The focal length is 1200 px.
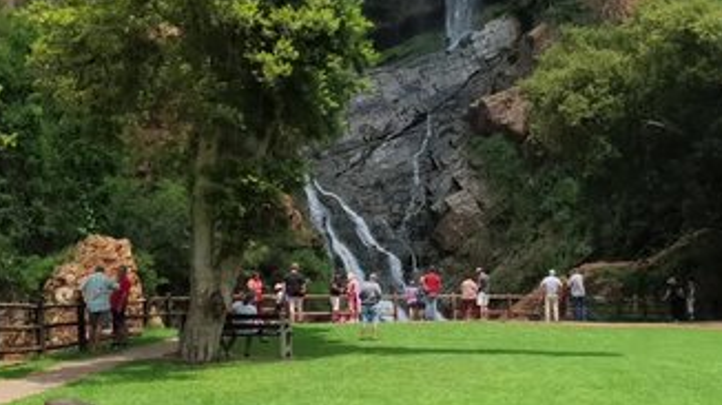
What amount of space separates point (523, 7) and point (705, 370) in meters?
44.6

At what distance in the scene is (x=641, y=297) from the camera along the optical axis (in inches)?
1628

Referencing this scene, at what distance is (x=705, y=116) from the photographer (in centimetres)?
3797

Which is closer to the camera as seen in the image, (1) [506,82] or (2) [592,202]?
(2) [592,202]

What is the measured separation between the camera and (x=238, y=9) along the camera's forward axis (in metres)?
19.8

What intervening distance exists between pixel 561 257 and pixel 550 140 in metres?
8.59

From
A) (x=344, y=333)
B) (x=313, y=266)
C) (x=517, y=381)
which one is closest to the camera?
(x=517, y=381)

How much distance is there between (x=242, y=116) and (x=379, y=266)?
30057mm

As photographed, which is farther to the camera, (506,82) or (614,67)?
(506,82)

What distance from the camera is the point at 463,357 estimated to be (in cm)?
2003

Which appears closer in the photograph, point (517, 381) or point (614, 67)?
point (517, 381)

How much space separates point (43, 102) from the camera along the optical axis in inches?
1367

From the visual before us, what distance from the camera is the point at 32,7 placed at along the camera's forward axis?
864 inches

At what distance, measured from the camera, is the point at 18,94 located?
35124 mm

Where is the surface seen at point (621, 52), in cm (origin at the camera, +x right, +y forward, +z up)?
(884, 4038, 513)

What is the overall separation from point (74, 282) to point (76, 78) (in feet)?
29.6

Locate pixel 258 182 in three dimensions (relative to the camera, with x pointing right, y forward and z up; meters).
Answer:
(-1.73, 20.57, 0.33)

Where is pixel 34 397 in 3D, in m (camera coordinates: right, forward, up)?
(-4.08, 15.43, -2.45)

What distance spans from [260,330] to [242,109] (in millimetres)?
4110

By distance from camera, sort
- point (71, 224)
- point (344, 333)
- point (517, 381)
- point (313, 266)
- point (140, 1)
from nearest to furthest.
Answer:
point (517, 381) → point (140, 1) → point (344, 333) → point (71, 224) → point (313, 266)

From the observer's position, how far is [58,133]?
1410 inches

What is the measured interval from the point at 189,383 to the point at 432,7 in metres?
47.3

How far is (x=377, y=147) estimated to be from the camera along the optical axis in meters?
57.0
